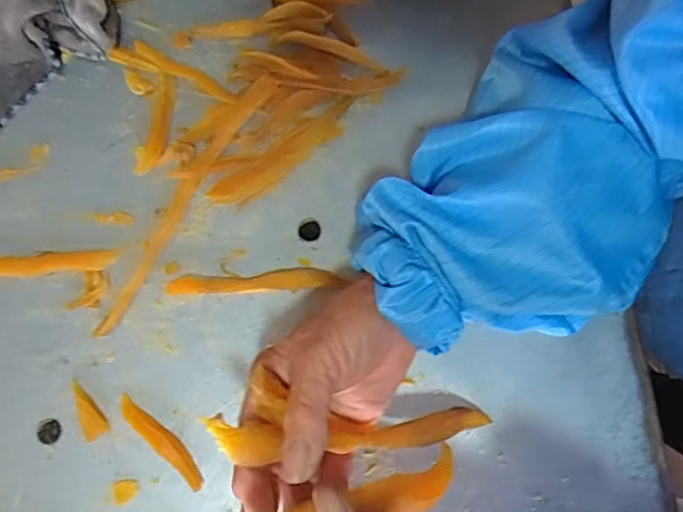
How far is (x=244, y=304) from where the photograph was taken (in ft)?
1.203

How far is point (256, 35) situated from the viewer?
1.318 ft

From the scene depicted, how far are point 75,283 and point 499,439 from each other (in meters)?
0.281

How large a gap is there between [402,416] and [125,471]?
171mm

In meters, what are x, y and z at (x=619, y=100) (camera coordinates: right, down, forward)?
(0.147, -0.082, 0.309)

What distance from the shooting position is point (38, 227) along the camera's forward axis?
375 millimetres

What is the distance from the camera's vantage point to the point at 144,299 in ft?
1.201

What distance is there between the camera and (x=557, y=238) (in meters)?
0.296

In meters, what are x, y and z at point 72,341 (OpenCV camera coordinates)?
(-0.170, 0.054, 0.362)

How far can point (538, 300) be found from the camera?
0.299m

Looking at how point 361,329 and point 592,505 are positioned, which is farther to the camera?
point 592,505

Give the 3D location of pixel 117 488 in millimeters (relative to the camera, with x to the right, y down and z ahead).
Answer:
(-134, 139, 342)

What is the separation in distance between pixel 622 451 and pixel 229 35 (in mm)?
371

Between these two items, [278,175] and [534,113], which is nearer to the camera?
[534,113]

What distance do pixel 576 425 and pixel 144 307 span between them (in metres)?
0.278

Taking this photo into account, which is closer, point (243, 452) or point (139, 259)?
point (243, 452)

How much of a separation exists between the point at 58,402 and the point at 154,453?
69 mm

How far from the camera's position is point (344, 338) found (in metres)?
0.291

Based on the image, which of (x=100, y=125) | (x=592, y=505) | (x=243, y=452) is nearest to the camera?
(x=243, y=452)

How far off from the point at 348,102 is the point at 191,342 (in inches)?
7.45

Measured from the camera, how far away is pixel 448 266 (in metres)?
0.300

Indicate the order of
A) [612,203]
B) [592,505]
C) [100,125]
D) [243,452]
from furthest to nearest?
[100,125], [592,505], [612,203], [243,452]

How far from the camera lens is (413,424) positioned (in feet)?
1.045
